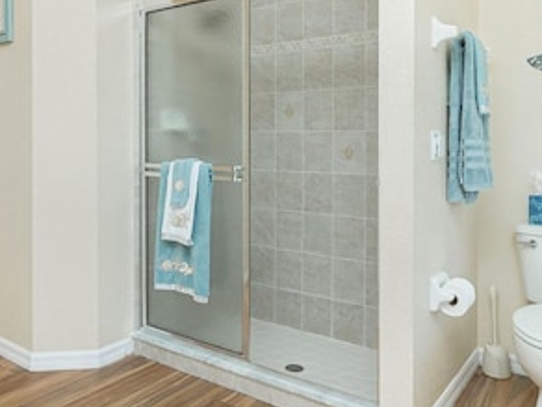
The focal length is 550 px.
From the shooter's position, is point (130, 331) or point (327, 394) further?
point (130, 331)

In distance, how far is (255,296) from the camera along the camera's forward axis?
3326 mm

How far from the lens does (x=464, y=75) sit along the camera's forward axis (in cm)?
224

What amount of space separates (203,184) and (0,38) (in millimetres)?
1285

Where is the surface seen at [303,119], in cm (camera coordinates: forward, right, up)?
(307, 17, 47)

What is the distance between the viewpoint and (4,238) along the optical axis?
2.77 meters

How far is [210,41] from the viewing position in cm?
262

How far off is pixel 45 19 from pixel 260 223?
162 cm

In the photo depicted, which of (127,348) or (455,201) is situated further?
(127,348)

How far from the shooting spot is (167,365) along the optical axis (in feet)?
9.17

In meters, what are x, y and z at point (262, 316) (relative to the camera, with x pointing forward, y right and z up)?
(3.32, -0.07, -0.65)

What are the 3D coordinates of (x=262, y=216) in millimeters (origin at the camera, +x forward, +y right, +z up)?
(3250, -63, -67)

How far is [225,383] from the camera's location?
258 centimetres

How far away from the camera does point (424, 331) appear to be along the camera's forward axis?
2.16 m

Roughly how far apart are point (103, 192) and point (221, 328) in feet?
2.90

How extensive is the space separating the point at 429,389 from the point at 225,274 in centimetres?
100

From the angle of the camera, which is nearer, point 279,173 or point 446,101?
point 446,101

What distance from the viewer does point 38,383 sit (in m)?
2.55

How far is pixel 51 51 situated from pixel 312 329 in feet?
6.63

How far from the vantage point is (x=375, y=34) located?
278cm

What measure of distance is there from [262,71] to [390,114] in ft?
4.10
